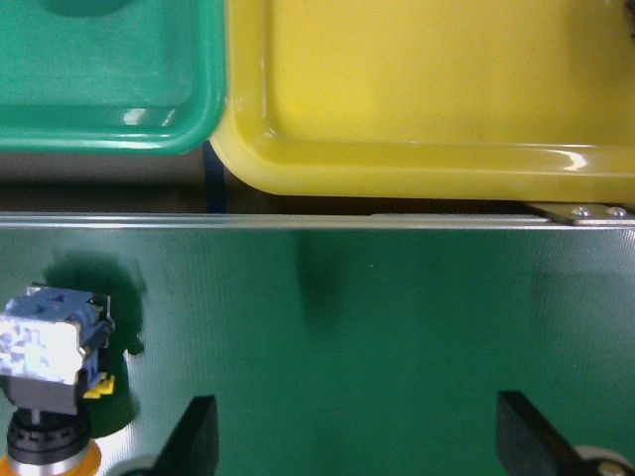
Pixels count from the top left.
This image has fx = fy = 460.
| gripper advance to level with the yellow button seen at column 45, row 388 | 0.009 metres. |
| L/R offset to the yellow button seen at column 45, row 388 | Left by 0.113 metres. |
